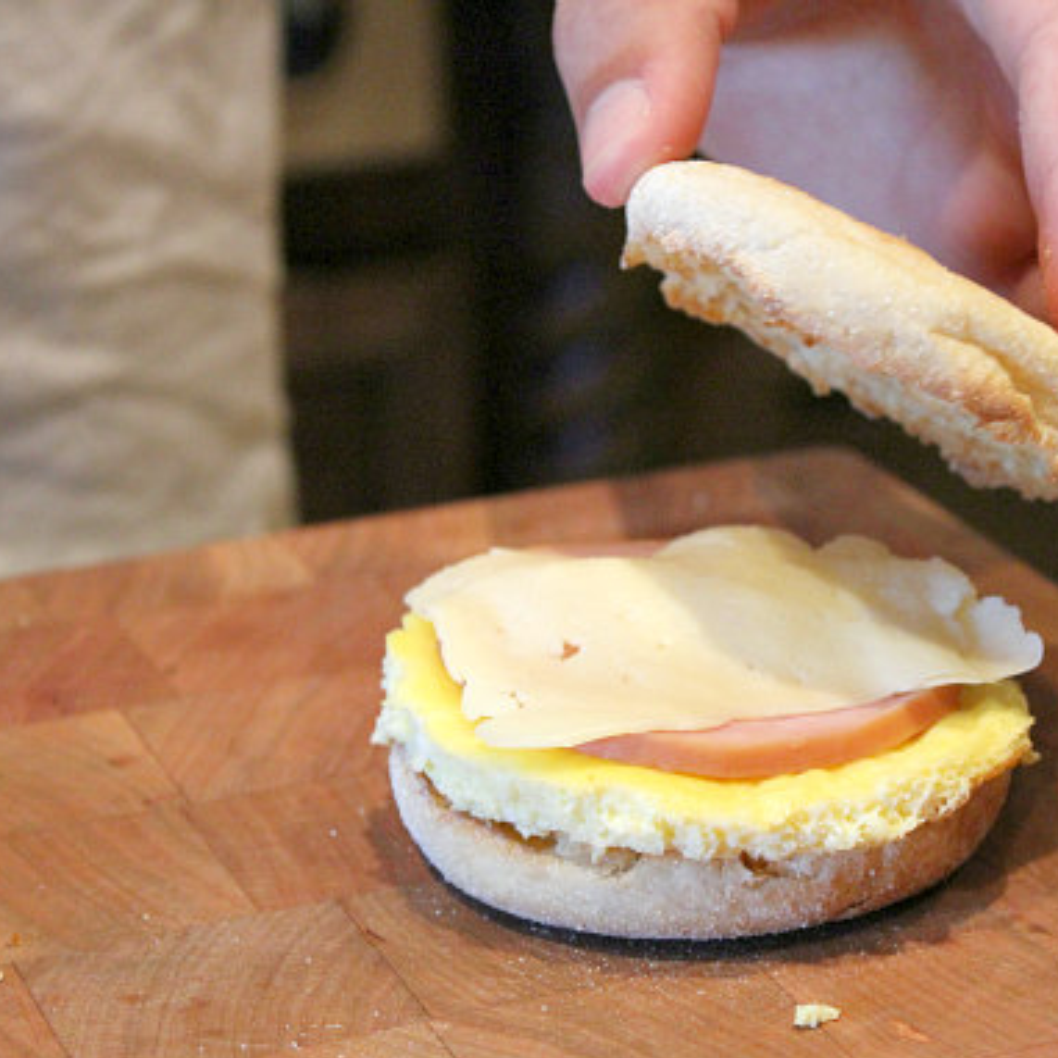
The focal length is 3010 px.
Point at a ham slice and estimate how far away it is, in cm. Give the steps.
Pixel: (784, 740)
Edge pixels: (578, 751), (959, 701)
Size in pixels = √((959 − 578)² + (751 − 701)²) = 384 px
Physical size ≈ 5.5 cm
Depth = focal length × physical size ÷ size in pixels = 3010 × 5.5 ÷ 384 = 43.1 cm
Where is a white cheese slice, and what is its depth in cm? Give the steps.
Pixel: (706, 634)
Edge pixels: (440, 645), (1034, 634)
Size in pixels = √((1034 − 440)² + (645 − 634)²) = 594 px
Physical size ≈ 8.9 cm
Depth = focal length × physical size ÷ size in pixels = 3010 × 8.9 ÷ 594 = 45.1 cm
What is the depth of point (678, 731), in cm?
42.6
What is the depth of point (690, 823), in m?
0.419
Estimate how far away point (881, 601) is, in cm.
46.7
